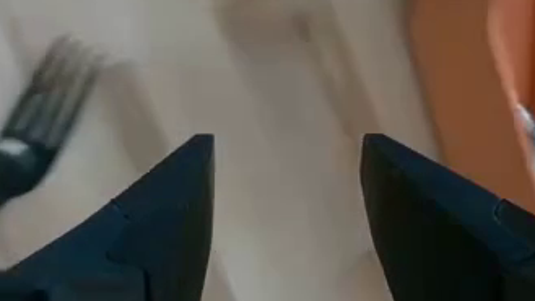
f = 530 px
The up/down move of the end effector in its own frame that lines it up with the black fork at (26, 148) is 50 mm down.
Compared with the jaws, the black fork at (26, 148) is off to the left.
